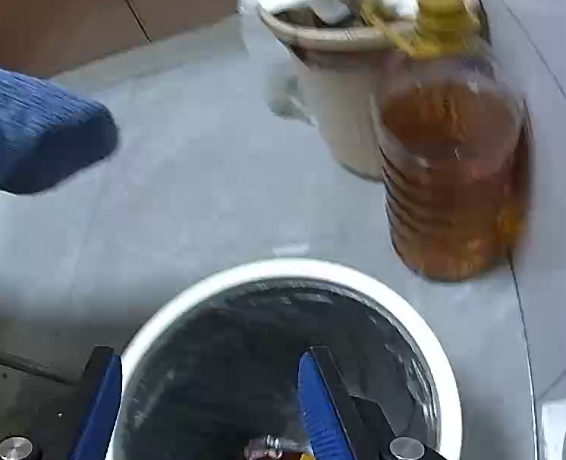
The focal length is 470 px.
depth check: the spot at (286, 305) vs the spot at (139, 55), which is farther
The spot at (139, 55).
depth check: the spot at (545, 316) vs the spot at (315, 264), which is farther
The spot at (545, 316).
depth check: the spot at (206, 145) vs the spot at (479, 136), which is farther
The spot at (206, 145).
